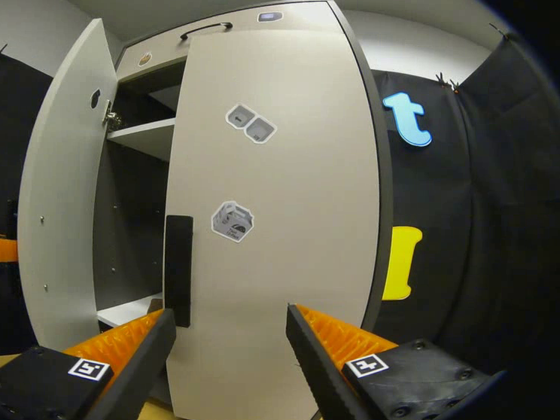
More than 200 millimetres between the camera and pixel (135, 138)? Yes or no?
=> yes
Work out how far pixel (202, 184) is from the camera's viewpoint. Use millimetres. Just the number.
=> 251
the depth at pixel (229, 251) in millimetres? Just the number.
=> 247
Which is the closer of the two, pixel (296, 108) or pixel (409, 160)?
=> pixel (296, 108)
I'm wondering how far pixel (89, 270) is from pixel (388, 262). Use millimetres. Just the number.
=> 512
